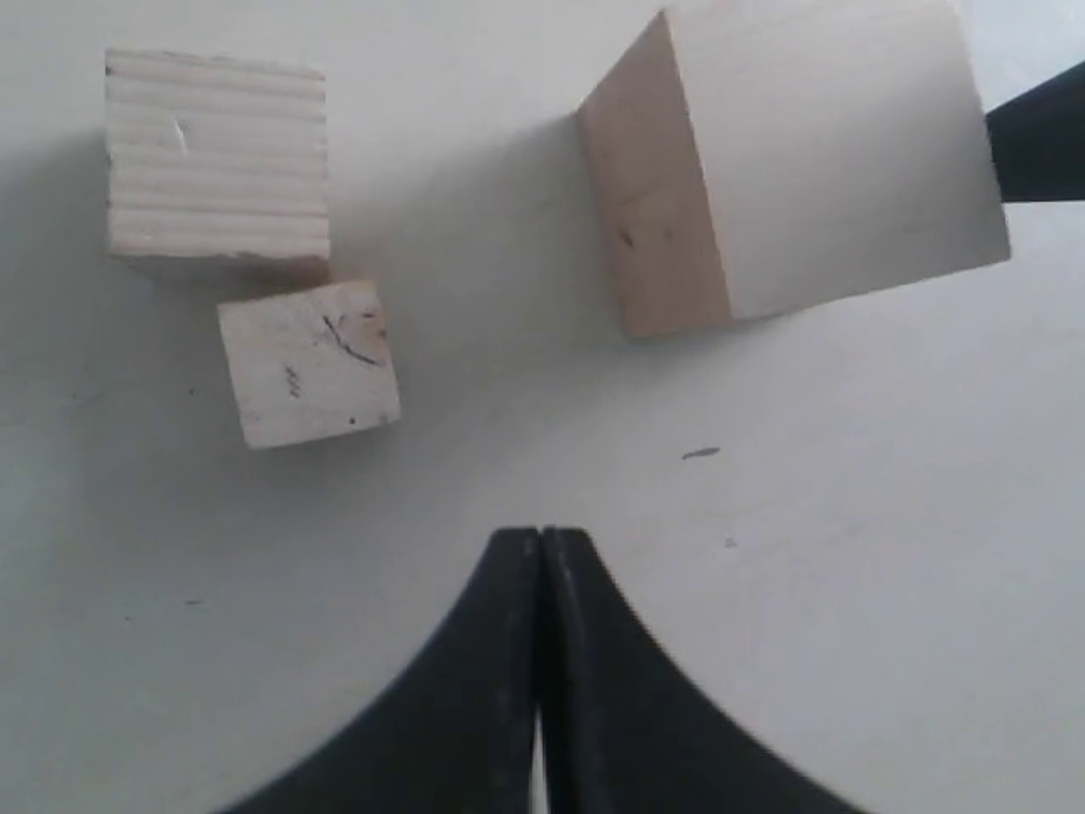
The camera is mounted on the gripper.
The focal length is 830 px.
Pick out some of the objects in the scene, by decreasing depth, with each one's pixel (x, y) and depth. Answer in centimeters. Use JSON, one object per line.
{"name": "small wooden block", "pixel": [312, 365], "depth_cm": 21.6}
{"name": "small wooden block", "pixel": [212, 158], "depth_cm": 20.2}
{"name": "small wooden block", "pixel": [748, 158], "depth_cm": 17.9}

